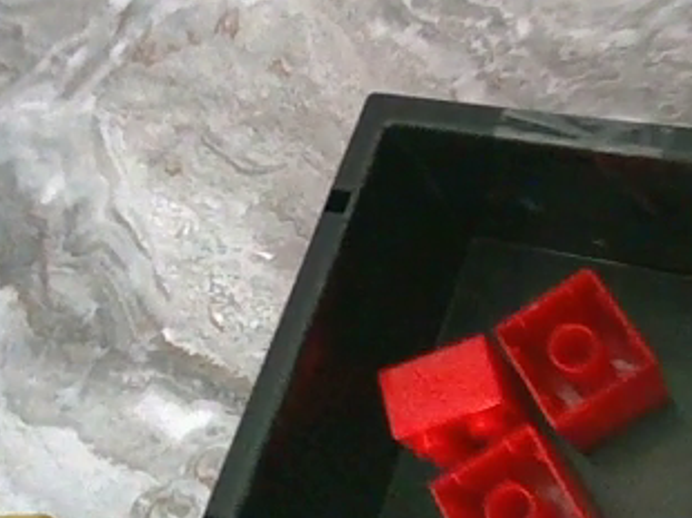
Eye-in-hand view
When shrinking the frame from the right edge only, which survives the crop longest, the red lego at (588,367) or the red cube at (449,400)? The red cube
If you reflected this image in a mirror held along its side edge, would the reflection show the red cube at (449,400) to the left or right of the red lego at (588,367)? Right
